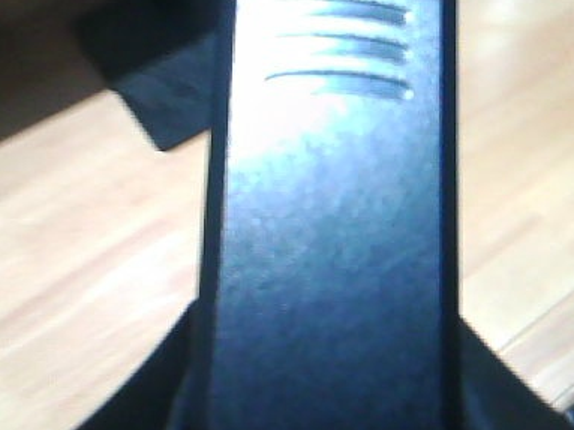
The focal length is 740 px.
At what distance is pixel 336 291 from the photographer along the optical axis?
0.082m

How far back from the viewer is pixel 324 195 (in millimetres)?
87

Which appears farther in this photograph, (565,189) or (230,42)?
(565,189)

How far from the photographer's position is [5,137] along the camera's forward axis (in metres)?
0.566

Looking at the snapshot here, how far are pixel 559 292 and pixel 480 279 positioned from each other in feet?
0.152

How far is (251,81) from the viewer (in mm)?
90

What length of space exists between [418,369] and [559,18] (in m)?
0.562

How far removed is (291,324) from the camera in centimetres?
8.0

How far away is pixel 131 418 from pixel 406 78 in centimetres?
5.1

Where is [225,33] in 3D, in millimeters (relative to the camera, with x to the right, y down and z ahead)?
(-8, -23, 93)

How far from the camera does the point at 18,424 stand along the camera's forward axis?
0.438 meters

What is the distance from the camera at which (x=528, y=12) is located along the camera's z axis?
58.1 cm

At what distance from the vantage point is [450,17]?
95 mm

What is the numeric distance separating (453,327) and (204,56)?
527 millimetres

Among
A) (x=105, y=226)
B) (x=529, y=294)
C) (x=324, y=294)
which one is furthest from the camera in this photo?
(x=105, y=226)

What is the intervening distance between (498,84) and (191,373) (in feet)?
1.629

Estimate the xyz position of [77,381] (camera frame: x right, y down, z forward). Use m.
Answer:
(-0.122, 0.097, 0.447)

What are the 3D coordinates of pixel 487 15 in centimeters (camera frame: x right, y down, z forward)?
(16.2, -16.1, 58.5)

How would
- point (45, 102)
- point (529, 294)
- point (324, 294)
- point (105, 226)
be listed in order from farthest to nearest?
point (45, 102) > point (105, 226) > point (529, 294) > point (324, 294)

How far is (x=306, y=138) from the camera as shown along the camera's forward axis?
0.088 metres

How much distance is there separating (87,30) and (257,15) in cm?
56.4

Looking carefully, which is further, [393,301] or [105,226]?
[105,226]

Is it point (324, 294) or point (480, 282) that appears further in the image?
point (480, 282)
